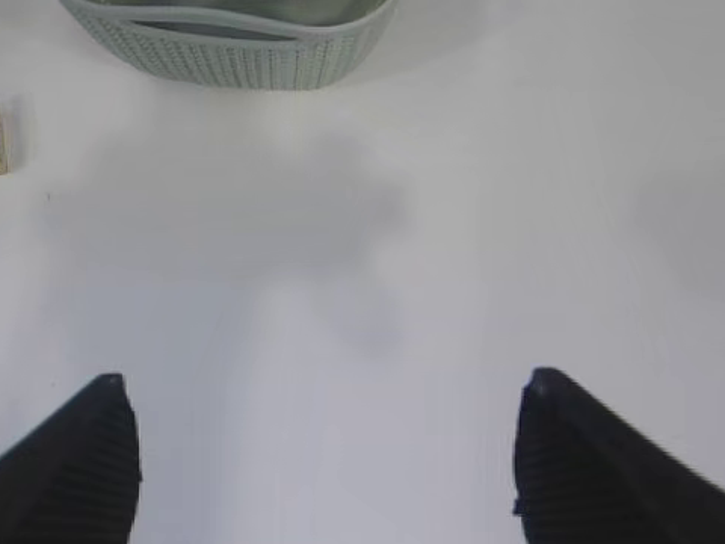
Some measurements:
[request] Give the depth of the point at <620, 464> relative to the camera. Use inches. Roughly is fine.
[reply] 4 in
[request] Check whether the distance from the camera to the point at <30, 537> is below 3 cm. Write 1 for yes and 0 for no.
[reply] 0
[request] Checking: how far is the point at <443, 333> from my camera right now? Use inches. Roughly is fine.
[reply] 14 in
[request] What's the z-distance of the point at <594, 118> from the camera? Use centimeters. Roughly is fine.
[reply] 37 cm
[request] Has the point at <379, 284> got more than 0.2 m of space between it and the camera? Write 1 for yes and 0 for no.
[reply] 1
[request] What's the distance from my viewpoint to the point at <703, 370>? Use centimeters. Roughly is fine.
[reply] 36 cm
